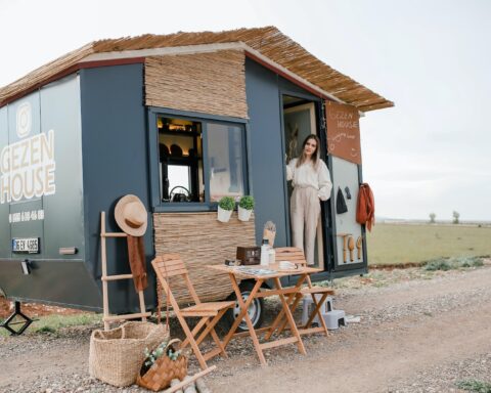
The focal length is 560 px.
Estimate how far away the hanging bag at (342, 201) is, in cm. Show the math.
Edges: (339, 187), (341, 214)
True span ≈ 38.9 cm
Span in the image = √((341 - 339)² + (214 - 187)²) = 27 px
Distance = focal length · true span / span in the image = 560 · 38.9 / 27 = 806.8 cm
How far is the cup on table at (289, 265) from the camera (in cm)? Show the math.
Edges: (278, 266), (297, 266)
True span ≈ 19.0 cm
Span in the image = 297 - 278 = 19 px
Distance = focal length · true span / span in the image = 560 · 19.0 / 19 = 560.0 cm
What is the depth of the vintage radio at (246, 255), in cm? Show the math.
Edges: (236, 255), (260, 255)
True span ≈ 24.9 cm
Span in the image = 260 - 236 = 24 px
Distance = focal length · true span / span in the image = 560 · 24.9 / 24 = 581.0 cm
